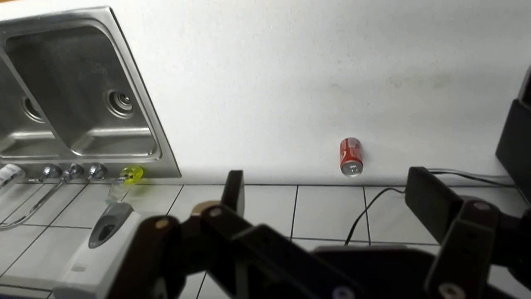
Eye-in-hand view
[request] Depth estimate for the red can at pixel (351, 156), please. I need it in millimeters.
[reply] 765 mm.
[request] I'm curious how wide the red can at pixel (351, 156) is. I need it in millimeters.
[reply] 55 mm.
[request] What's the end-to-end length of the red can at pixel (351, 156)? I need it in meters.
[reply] 0.106 m.
